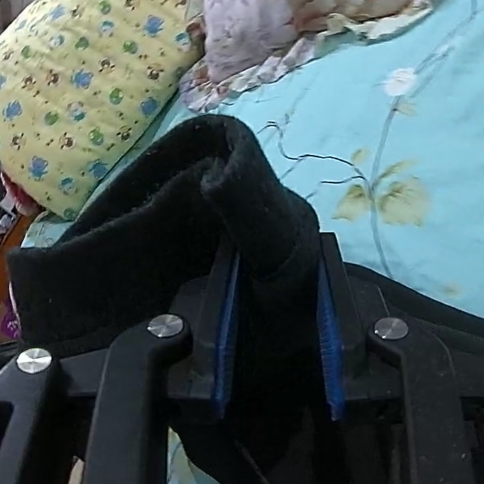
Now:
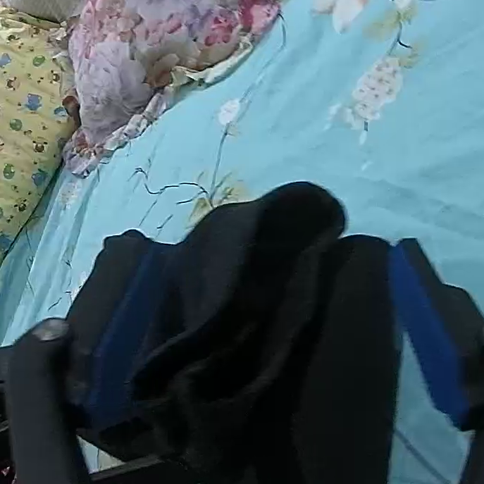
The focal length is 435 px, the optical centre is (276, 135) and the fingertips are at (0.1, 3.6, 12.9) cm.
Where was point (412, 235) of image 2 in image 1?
out of view
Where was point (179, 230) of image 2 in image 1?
[322, 217]
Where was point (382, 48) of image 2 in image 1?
out of view
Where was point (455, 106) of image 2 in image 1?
out of view
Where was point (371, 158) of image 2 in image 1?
out of view
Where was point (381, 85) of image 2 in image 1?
out of view
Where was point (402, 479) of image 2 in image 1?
out of view
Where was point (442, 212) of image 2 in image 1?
out of view
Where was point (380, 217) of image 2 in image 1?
out of view
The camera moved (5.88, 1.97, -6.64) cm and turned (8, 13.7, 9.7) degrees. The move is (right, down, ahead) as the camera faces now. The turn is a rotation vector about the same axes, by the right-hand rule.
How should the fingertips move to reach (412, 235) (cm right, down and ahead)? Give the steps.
Match in image 1: out of view, so can't triangulate
Estimated depth ≈ 19.6 cm
Right of the camera ≈ 6.5 cm
Down from the camera ≈ 4.8 cm
Offset = (right, down, depth) − fingertips = (6.5, 4.8, 19.6) − (0.1, 3.6, 12.9) = (6.4, 1.2, 6.7) cm
Between the fingers? no
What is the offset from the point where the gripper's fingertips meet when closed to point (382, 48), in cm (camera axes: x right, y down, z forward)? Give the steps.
Match in image 1: out of view, so can't triangulate
Estimated depth ≈ 31.2 cm
Right of the camera ≈ 7.9 cm
Down from the camera ≈ -6.4 cm
Offset = (right, down, depth) − fingertips = (7.9, -6.4, 31.2) − (0.1, 3.6, 12.9) = (7.8, -10.0, 18.3) cm
Between the fingers? no
